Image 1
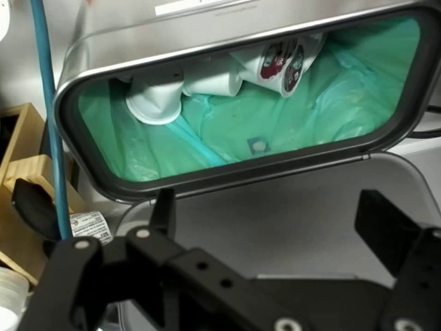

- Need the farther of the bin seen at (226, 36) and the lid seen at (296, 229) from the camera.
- the lid
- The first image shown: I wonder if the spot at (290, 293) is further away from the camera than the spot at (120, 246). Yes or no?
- no
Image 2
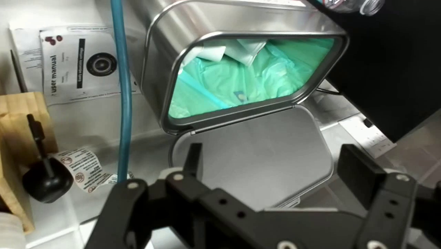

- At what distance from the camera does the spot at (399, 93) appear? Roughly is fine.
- roughly 40 centimetres
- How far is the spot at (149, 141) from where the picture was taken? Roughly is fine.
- roughly 43 centimetres
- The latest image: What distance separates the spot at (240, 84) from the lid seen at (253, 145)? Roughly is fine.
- roughly 9 centimetres
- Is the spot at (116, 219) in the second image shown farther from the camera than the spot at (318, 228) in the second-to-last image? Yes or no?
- no
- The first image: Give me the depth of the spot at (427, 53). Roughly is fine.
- roughly 22 centimetres
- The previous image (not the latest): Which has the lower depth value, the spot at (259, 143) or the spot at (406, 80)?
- the spot at (406, 80)
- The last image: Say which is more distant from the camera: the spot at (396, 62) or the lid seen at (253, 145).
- the spot at (396, 62)
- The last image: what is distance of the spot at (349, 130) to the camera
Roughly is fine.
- roughly 63 centimetres
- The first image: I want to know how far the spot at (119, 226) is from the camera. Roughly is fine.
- roughly 25 centimetres
